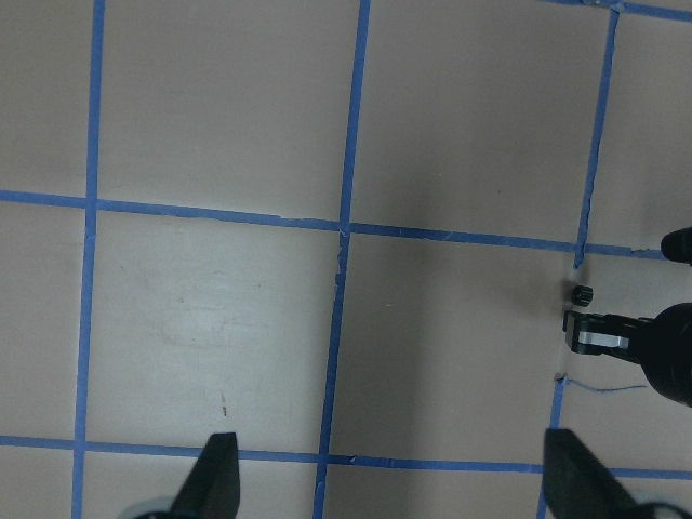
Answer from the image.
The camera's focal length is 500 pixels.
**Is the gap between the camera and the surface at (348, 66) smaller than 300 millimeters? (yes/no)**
No

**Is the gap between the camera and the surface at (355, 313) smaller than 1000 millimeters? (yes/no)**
Yes

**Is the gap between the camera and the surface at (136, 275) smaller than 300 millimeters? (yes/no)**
No

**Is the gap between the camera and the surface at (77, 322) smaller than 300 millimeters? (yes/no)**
No

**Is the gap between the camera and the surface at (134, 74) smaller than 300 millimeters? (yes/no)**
No

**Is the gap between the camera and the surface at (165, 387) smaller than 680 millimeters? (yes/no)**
Yes

